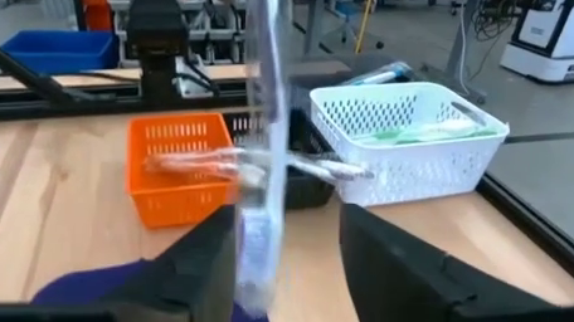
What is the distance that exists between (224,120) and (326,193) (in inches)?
6.51

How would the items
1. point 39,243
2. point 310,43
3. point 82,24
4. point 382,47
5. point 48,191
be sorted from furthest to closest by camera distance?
point 382,47 → point 310,43 → point 82,24 → point 48,191 → point 39,243

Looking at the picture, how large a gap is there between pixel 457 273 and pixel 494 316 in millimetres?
18

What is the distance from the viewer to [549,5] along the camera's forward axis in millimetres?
3151

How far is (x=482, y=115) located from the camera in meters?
0.500

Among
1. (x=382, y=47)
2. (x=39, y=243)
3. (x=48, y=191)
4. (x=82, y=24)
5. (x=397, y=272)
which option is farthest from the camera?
(x=382, y=47)

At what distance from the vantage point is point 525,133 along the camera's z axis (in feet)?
8.463

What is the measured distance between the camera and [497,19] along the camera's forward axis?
10.102 feet

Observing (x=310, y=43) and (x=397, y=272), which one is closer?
(x=397, y=272)

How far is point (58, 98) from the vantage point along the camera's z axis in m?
0.558

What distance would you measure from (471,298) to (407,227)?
40.0 cm

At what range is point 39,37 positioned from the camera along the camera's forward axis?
2044 millimetres

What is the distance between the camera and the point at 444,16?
15.528ft

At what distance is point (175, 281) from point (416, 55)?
3.649 metres

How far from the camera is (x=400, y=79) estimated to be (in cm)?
62.9

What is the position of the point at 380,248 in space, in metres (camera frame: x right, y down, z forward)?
(0.018, 0.017, 0.081)

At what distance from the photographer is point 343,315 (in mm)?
343

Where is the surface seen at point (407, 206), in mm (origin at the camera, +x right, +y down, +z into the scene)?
(134, 51, 475)

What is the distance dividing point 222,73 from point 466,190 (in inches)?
17.67

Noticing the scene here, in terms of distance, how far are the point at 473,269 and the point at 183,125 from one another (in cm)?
45.6

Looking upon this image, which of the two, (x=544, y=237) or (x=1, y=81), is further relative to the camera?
(x=1, y=81)

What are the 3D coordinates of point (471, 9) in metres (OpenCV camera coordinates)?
(1.230, -1.022, 2.824)

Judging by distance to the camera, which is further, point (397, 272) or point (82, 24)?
point (82, 24)
